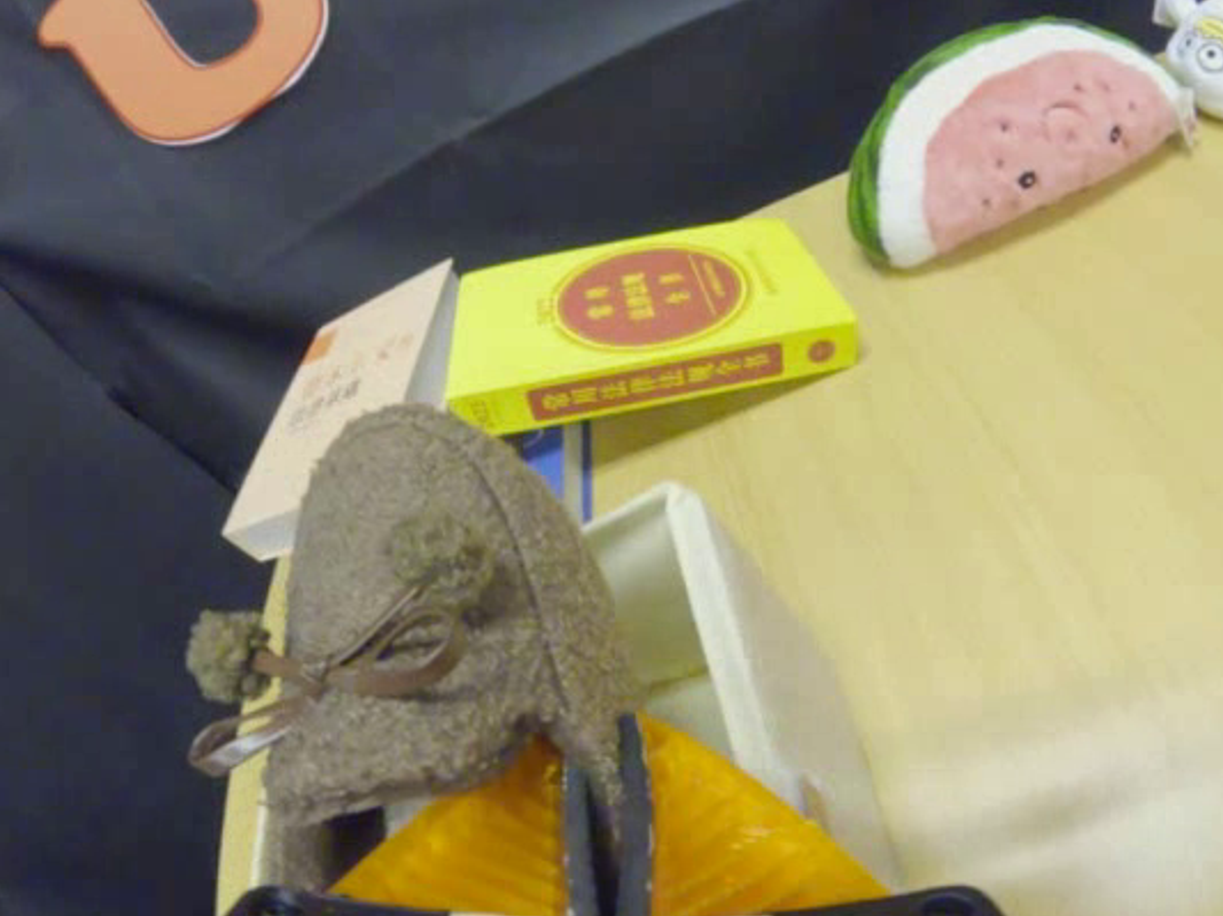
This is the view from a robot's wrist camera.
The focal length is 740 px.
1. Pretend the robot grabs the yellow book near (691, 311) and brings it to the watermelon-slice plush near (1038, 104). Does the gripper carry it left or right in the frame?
Right
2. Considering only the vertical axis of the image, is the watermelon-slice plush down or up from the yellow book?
Up
